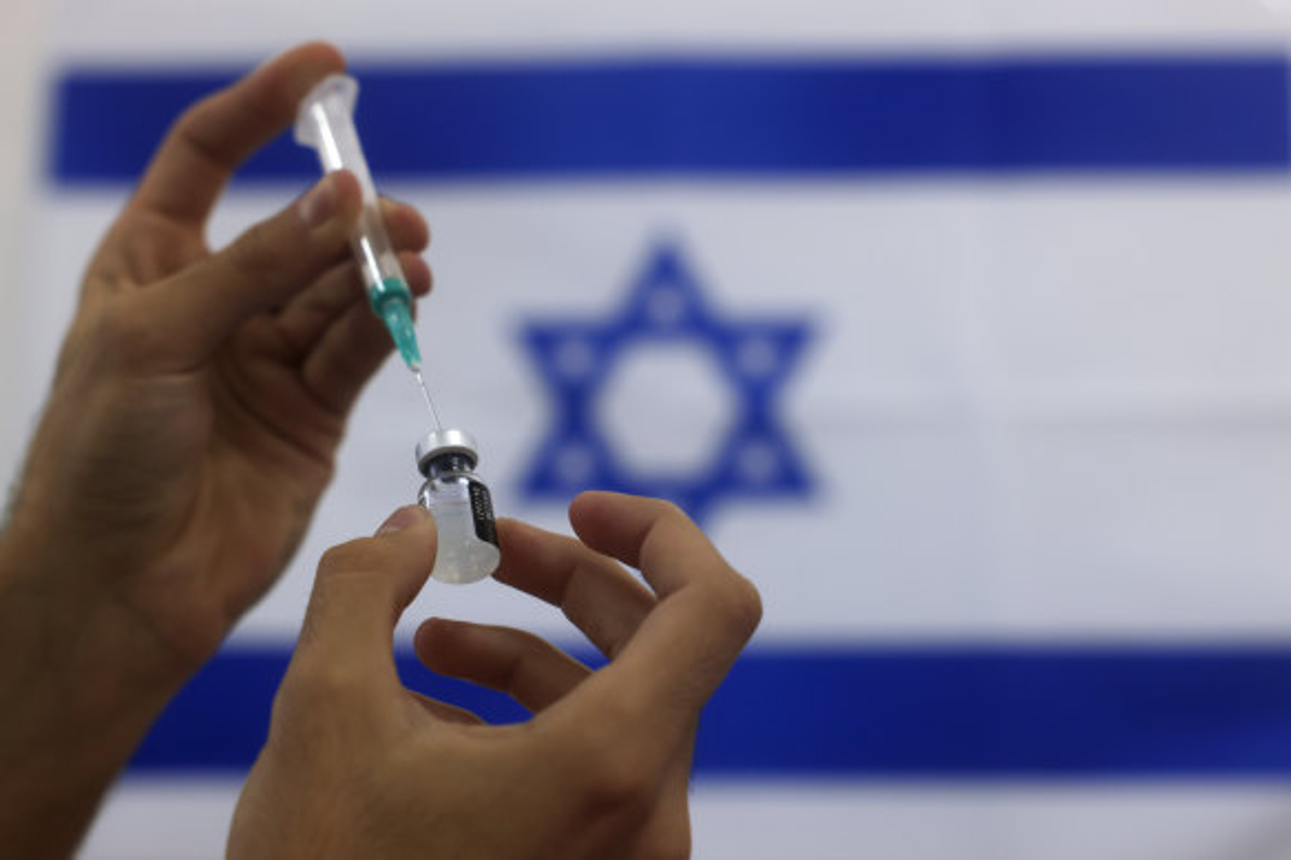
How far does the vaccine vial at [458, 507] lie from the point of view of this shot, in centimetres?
Roughly 33.8 cm.
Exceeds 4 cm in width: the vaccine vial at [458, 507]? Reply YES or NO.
NO.
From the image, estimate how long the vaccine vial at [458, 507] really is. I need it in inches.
Looks like 1.4 in.
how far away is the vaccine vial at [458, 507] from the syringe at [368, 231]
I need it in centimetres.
Best guess: 11.3 cm.
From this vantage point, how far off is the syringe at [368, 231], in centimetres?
Around 41.7 cm.
